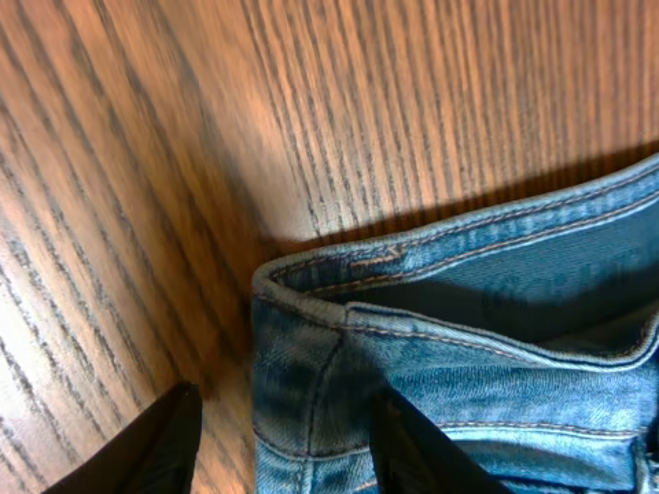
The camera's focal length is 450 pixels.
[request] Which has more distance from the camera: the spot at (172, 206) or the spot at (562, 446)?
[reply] The spot at (562, 446).
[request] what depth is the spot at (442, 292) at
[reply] About 105 mm.
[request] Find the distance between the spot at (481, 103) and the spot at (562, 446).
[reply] About 88 mm.
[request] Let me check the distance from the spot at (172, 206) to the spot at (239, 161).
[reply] About 16 mm.
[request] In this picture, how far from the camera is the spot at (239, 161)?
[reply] About 88 mm.
